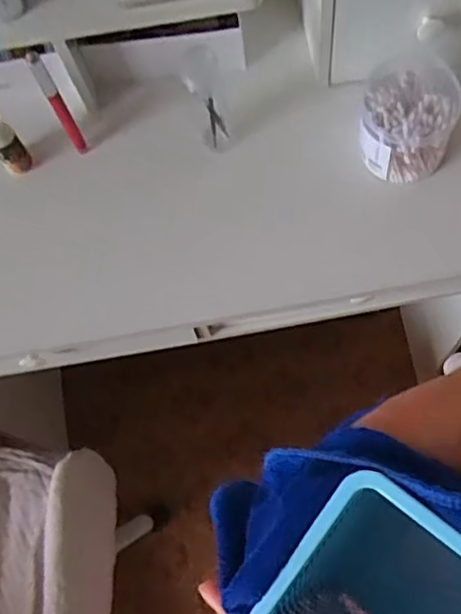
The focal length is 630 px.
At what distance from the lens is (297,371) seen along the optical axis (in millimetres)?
1489

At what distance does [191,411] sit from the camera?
4.871ft

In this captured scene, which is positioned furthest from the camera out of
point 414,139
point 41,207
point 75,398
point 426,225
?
point 75,398

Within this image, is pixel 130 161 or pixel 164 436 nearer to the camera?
pixel 130 161

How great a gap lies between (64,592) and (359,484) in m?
0.65

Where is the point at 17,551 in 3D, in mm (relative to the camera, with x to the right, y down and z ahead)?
(-302, 351, 896)

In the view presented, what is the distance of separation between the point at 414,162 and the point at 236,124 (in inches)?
8.06

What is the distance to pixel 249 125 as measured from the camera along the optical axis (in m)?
0.74

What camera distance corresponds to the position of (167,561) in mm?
1307

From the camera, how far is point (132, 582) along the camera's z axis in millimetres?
1269

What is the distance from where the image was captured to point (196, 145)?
0.76 meters

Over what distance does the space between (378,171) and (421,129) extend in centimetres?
6.3

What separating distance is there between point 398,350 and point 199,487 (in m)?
0.60

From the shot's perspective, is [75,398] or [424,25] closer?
[424,25]

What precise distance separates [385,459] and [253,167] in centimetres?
58.2

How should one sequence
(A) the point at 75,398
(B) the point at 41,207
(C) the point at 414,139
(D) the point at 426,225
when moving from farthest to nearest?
(A) the point at 75,398, (B) the point at 41,207, (D) the point at 426,225, (C) the point at 414,139

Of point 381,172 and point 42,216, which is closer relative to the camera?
point 381,172

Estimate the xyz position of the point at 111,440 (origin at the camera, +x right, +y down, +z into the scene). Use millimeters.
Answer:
(-269, 308, 1447)

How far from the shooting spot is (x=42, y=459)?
97.2 cm

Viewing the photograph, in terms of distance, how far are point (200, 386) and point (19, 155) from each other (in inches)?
32.06

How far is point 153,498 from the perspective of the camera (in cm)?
148.6

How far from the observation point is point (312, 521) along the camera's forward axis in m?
0.21

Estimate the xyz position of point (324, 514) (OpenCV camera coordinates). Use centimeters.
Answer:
(3.2, 7.2, 20.8)
